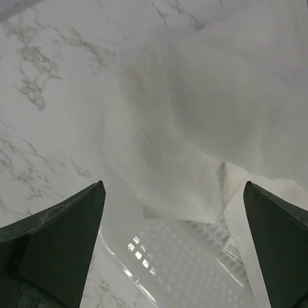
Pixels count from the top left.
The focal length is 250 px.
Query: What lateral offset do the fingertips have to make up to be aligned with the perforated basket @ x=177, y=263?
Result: Just about 0.4cm right.
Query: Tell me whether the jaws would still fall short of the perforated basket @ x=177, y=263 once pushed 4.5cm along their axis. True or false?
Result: False.
